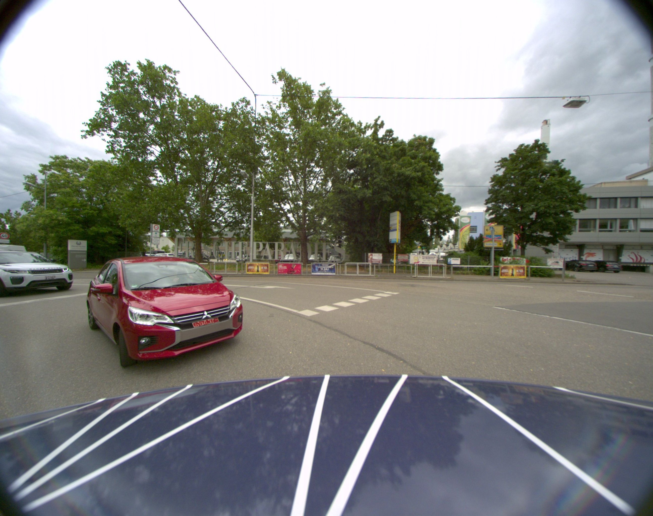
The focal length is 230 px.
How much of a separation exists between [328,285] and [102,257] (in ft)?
115

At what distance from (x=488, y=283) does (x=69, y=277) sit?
2111cm

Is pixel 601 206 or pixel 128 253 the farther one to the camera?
pixel 601 206

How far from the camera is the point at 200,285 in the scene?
4.40 meters

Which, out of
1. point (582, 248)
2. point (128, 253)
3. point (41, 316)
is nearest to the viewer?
point (41, 316)

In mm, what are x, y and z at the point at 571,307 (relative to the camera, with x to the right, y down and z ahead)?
(7787, 1487, 7334)

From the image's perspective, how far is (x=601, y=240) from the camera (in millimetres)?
34218

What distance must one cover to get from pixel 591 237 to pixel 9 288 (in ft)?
188

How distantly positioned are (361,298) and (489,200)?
20.0 meters

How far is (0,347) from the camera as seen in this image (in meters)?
4.12

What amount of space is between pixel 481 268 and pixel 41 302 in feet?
81.6

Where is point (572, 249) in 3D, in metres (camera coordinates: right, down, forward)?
(40.03, -1.81, 37.55)

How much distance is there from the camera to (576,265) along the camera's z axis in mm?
33051

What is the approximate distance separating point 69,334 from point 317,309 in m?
5.45

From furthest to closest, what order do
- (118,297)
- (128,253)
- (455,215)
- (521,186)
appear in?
1. (128,253)
2. (521,186)
3. (455,215)
4. (118,297)

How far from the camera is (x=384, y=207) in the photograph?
2299cm

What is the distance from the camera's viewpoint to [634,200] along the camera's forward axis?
34.0 metres

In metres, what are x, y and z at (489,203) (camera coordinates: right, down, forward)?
(15.25, -5.33, 21.63)

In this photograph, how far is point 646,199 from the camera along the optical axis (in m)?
33.4

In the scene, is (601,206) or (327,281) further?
(601,206)

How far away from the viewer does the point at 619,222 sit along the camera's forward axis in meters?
35.5

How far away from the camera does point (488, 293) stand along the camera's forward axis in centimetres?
982

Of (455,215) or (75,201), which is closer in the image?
(455,215)
